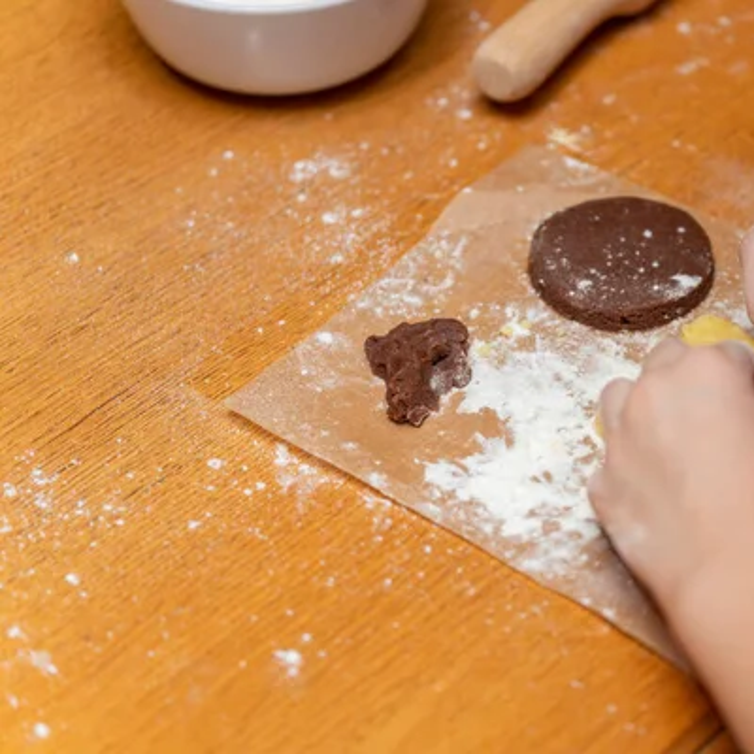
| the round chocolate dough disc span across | 88 mm |
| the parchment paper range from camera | 994 mm |
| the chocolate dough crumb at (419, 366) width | 54 mm |
